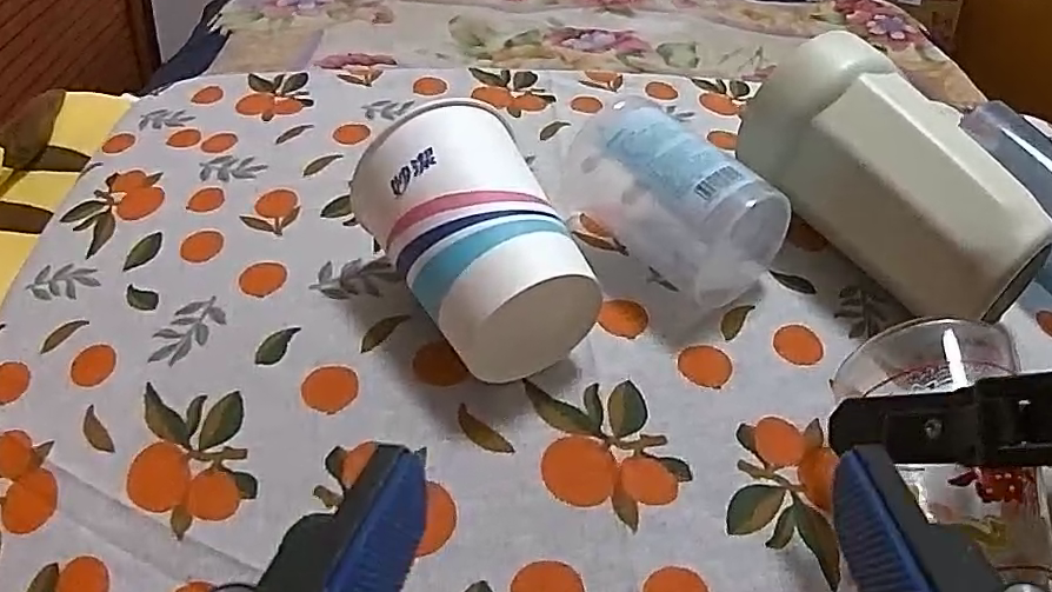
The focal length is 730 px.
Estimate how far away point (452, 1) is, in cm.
119.5
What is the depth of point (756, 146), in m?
0.315
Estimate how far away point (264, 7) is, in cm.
107.0
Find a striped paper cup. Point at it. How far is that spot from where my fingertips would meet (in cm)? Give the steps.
Where the fingertips would meet: pixel (633, 458), depth ≈ 13.1 cm
Striped paper cup: pixel (447, 192), depth ≈ 23.1 cm
Ahead = object depth - fingertip depth = 23.1 - 13.1 = 10.0 cm
Right of the fingertips ≈ -6.1 cm
Down from the fingertips ≈ -6.0 cm
Distance = √(ahead² + right² + down²) = √(10.0² + (-6.1)² + (-6.0)²) = 13.2 cm
